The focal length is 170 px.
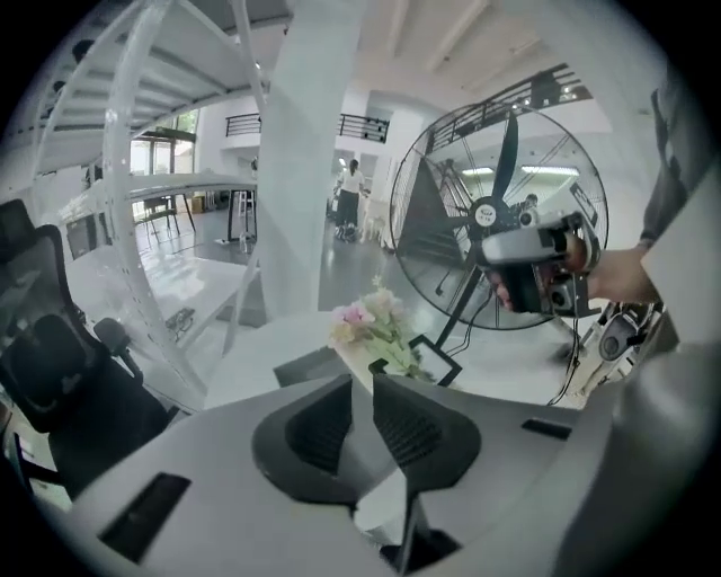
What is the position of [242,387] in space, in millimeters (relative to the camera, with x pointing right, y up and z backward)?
(-219, -184, -254)

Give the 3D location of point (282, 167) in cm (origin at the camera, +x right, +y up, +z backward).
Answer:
(-25.7, 40.0, -46.2)

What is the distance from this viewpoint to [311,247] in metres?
0.61

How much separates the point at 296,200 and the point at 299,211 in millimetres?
39

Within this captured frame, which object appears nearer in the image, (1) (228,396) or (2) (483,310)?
(1) (228,396)

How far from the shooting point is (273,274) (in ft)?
2.15

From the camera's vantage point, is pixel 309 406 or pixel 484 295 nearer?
pixel 309 406

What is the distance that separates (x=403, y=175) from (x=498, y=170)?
35.8cm

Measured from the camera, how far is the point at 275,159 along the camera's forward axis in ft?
1.46

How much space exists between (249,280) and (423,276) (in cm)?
73.6

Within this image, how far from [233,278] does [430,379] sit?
0.83 meters

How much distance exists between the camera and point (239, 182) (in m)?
0.45

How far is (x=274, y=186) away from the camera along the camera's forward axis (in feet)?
1.61

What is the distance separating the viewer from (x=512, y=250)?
0.12 m

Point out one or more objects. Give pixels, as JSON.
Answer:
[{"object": "wire-caged fan", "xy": [497, 214]}]

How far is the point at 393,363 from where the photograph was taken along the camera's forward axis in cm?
27.4

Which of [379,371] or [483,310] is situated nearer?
[379,371]

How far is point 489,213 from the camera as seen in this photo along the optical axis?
401 millimetres
